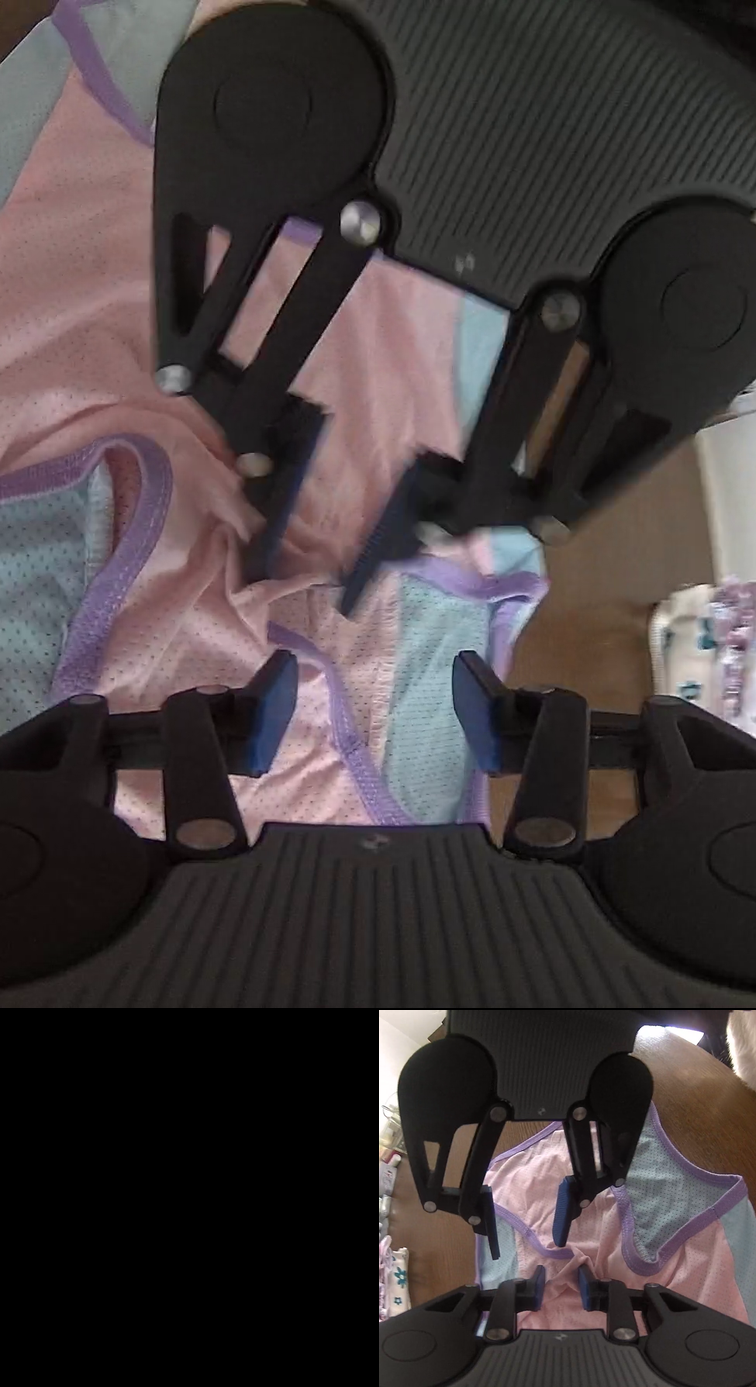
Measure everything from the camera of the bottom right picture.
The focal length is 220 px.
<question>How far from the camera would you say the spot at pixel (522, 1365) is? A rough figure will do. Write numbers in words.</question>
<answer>four centimetres</answer>
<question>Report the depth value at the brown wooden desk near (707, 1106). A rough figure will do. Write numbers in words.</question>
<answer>sixteen centimetres</answer>
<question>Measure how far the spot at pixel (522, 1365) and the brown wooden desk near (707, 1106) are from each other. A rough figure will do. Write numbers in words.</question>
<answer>twenty-three centimetres</answer>
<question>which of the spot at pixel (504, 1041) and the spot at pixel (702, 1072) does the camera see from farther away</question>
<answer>the spot at pixel (702, 1072)</answer>
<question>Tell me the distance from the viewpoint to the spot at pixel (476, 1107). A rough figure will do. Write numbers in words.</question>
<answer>eight centimetres</answer>
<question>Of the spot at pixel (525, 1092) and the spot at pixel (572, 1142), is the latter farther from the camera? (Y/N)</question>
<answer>Y</answer>
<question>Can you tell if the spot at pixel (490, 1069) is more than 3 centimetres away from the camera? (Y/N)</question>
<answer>Y</answer>
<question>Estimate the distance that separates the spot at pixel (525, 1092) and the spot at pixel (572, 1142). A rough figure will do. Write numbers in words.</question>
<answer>four centimetres</answer>
